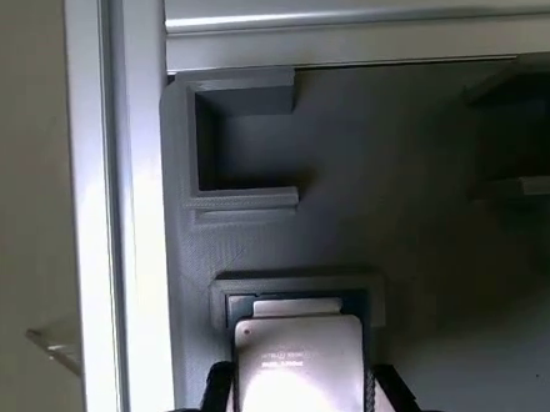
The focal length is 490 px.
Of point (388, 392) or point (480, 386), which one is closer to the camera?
point (388, 392)

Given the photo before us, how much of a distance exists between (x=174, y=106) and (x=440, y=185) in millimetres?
96

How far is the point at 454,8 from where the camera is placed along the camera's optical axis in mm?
180

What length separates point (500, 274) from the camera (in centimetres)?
17.2

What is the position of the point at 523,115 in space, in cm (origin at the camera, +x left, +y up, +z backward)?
(-8.5, 3.1, -17.3)

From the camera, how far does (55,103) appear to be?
100.8 cm

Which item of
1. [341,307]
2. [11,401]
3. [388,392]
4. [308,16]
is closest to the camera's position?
[388,392]

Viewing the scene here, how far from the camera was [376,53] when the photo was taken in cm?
17.9

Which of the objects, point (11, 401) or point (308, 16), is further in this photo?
point (11, 401)

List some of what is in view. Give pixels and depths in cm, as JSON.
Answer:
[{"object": "cpu", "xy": [299, 366], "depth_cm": 15.7}]

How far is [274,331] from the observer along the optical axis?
158 mm

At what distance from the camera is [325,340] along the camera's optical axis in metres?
0.157

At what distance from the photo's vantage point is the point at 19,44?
1.017m

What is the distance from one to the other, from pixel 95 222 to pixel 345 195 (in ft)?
0.300

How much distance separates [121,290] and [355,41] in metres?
0.125

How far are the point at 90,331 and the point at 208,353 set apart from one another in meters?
0.046

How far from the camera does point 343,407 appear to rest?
156mm

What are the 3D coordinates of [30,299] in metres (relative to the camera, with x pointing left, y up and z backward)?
(0.506, -0.192, -0.985)
